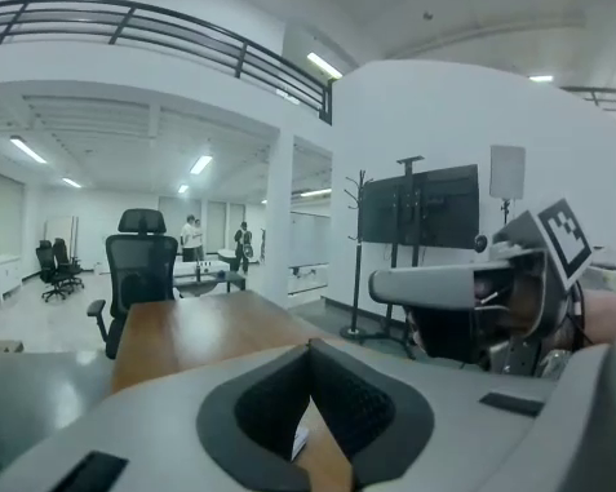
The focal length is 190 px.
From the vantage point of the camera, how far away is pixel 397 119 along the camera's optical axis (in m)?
2.12

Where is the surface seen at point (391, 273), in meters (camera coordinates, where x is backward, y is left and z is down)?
(-0.142, -0.064, 0.021)

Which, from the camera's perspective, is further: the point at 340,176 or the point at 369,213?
the point at 340,176

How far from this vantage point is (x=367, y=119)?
2.43 meters

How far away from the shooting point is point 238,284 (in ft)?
6.87

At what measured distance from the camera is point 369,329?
85.52 inches

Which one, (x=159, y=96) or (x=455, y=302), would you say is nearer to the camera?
(x=455, y=302)

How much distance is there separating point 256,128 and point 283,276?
1.92m

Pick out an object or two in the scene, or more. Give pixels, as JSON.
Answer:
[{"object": "pack", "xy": [298, 439]}]

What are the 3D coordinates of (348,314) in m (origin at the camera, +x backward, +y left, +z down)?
(-2.803, -0.601, 1.027)

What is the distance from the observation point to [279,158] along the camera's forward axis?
7.433ft

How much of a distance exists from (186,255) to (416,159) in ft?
18.85

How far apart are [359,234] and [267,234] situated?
111.4cm

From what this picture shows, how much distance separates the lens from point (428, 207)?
1596mm

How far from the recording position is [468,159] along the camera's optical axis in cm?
158.4

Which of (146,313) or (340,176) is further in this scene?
(340,176)

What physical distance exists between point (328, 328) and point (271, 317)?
1879 millimetres

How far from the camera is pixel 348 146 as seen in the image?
2.71m
